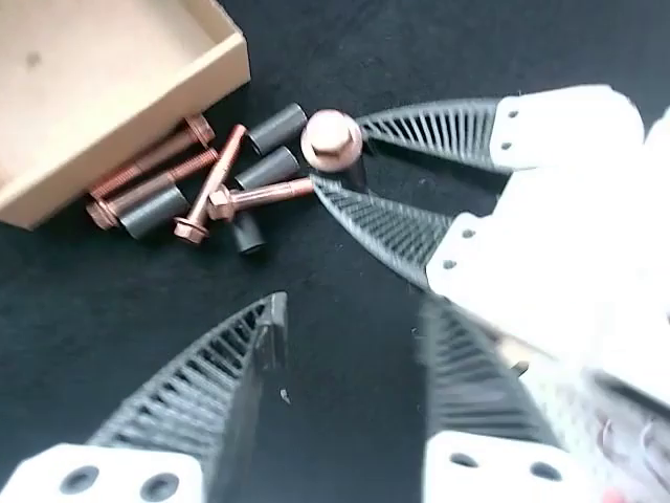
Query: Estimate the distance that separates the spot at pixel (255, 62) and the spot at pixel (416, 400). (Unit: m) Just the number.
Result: 0.215
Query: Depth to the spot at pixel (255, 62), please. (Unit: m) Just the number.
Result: 0.287
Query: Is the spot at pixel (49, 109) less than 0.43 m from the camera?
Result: Yes.
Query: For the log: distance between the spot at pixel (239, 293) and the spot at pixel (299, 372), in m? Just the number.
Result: 0.053
